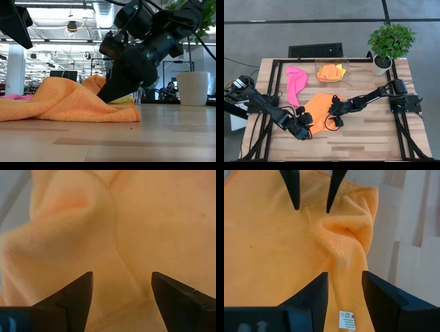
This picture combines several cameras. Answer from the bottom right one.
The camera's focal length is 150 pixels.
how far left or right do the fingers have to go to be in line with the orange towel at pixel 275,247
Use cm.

left 9.6

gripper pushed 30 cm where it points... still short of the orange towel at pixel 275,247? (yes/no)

No.

